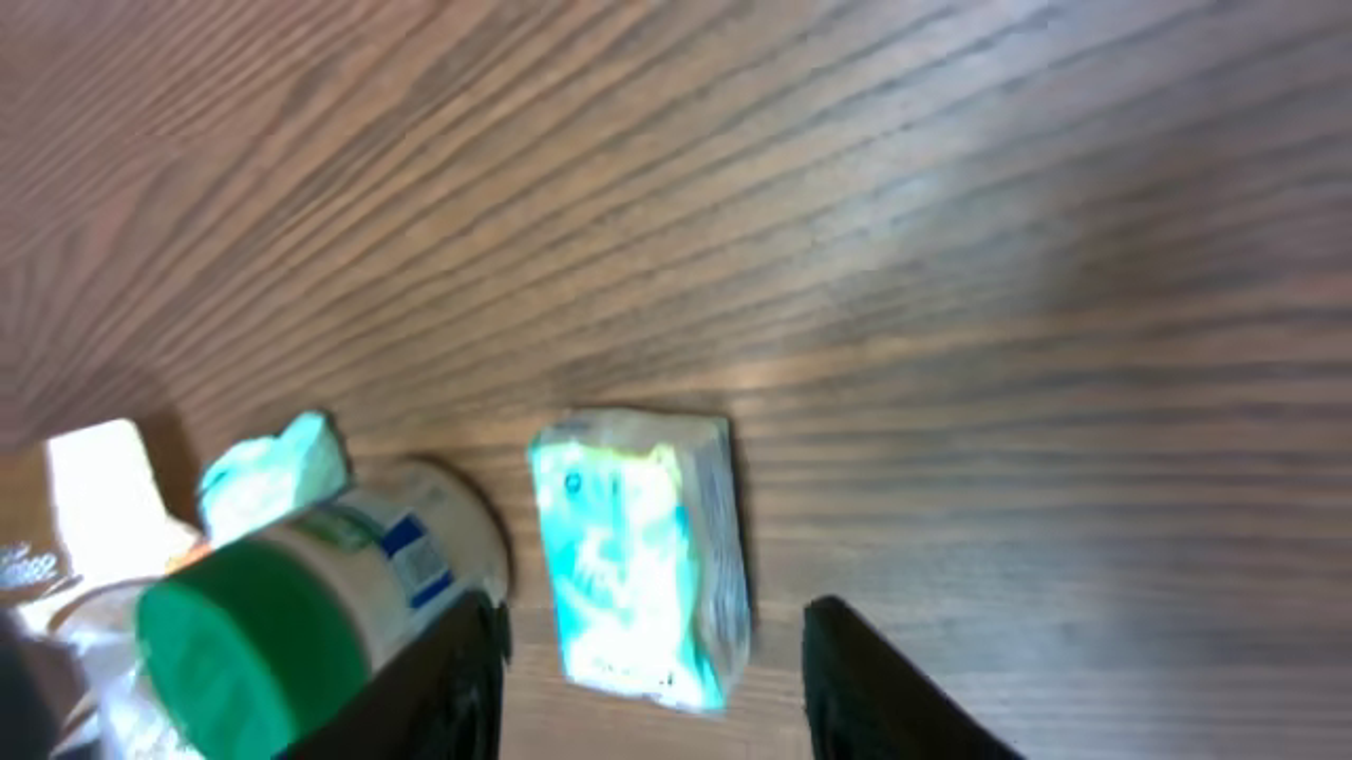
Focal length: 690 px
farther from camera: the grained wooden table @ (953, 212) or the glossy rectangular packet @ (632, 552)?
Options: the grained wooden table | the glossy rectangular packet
the glossy rectangular packet
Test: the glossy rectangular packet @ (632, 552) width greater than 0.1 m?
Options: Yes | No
No
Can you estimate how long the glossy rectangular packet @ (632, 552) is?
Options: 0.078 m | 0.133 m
0.078 m
